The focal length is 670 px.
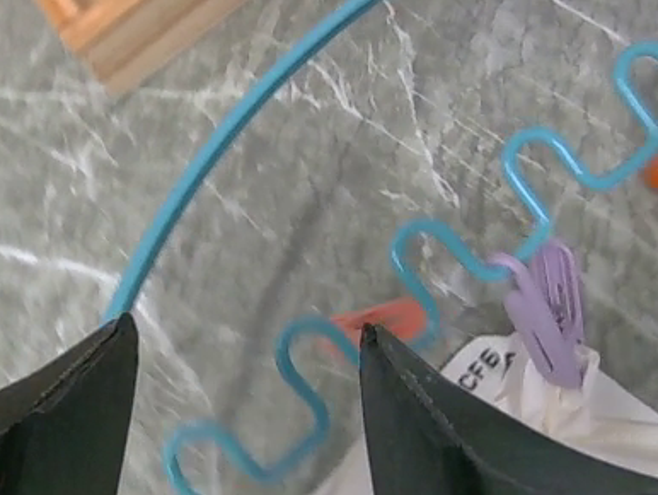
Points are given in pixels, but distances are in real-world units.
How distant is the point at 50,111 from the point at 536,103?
0.272 metres

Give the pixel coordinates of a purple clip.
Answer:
(546, 304)

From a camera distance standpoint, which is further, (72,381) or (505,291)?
(505,291)

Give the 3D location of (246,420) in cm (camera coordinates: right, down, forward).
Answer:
(-3.9, 8.1, 30.8)

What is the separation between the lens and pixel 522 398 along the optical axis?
283mm

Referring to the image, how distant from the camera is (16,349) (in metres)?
0.343

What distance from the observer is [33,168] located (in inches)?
14.85

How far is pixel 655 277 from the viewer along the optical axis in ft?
0.962

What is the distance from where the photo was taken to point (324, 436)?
0.298m

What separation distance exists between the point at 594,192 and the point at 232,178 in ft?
0.571

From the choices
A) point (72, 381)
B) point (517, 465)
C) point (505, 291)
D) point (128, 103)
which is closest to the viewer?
point (517, 465)

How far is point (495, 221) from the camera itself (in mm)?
314

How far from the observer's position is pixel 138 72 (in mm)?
372

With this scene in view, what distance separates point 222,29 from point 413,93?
4.69 inches

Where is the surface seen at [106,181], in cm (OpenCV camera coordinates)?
(-12.4, -3.7, 36.4)

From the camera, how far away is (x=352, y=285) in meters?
0.318

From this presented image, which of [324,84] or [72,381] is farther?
[324,84]

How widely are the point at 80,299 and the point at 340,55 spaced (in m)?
0.189
